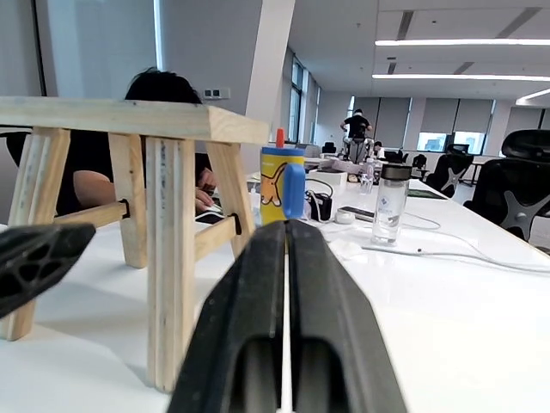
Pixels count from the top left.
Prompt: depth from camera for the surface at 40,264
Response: 11.8 cm or so.

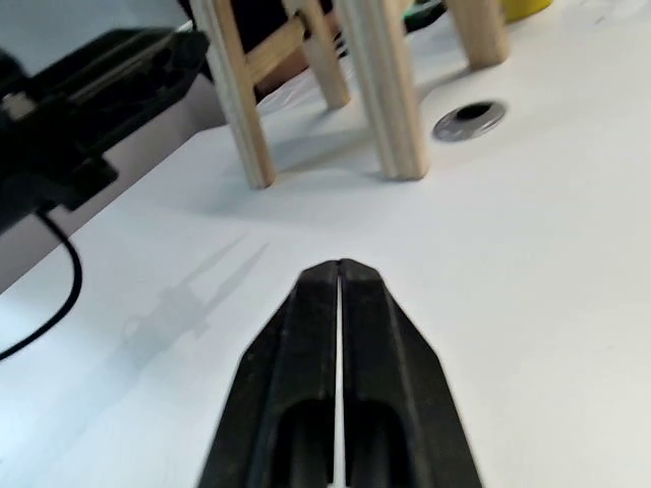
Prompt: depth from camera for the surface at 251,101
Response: 33.1 cm or so.

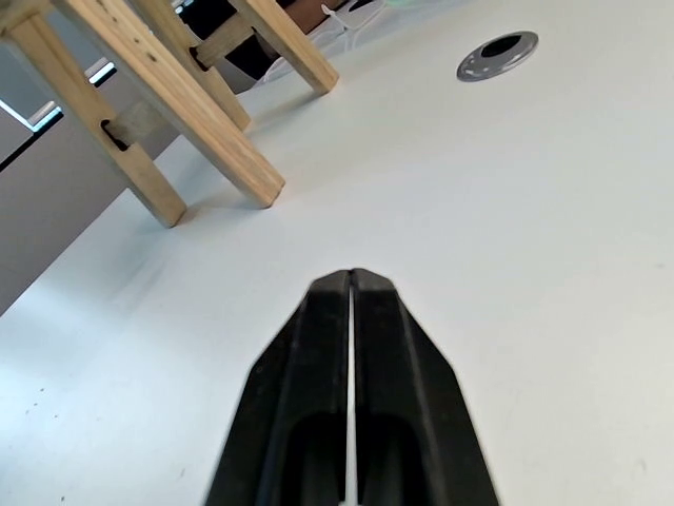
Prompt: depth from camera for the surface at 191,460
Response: 16.3 cm or so.

